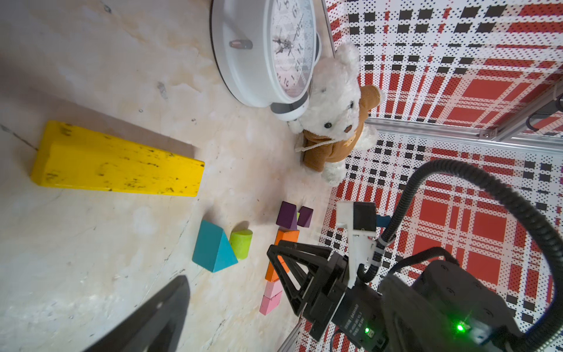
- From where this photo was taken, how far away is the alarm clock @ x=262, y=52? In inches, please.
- 6.2 in
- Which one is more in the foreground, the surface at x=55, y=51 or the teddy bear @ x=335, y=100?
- the surface at x=55, y=51
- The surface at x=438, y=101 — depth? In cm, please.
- 56.5 cm
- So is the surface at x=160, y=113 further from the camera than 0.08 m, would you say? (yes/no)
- yes
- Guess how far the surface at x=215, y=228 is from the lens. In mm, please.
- 193 mm
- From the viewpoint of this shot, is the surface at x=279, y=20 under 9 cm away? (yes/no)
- no
